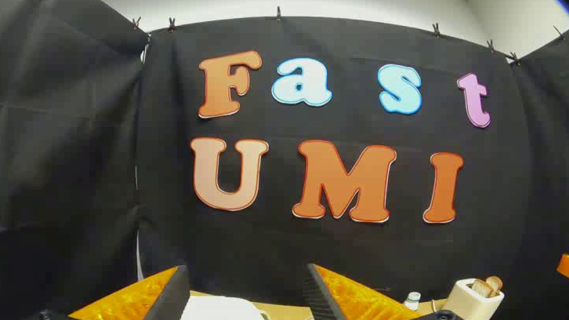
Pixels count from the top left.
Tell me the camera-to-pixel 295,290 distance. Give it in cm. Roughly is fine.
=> 86
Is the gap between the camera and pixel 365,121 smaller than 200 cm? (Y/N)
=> Y
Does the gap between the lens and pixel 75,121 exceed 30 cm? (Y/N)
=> Y
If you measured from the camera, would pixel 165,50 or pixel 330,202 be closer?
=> pixel 330,202
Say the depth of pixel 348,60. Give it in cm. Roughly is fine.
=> 93
